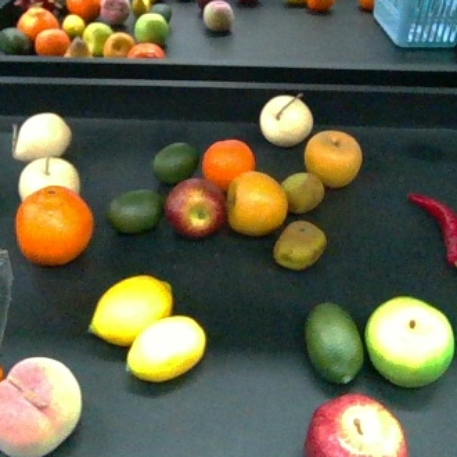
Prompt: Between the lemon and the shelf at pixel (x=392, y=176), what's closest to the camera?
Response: the lemon

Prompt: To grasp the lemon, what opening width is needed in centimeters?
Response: 6 cm

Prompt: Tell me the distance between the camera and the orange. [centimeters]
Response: 66 cm

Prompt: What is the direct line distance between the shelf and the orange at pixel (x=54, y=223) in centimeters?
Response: 53 cm

